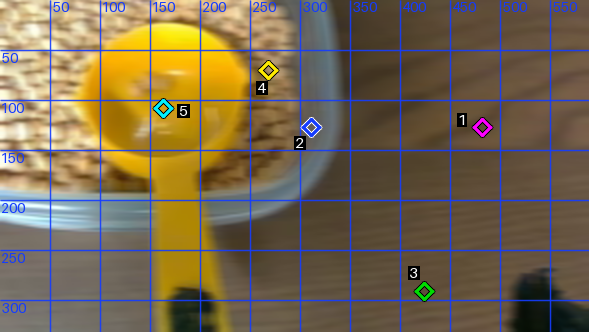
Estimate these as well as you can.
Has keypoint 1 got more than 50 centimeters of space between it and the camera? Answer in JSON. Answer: {"estimate": false}
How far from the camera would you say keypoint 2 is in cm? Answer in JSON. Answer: {"estimate_cm": 22.4}
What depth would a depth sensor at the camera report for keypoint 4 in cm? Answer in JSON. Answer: {"estimate_cm": 24.4}
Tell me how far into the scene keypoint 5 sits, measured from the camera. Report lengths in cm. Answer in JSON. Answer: {"estimate_cm": 23.8}
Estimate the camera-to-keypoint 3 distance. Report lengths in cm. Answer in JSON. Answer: {"estimate_cm": 29.1}
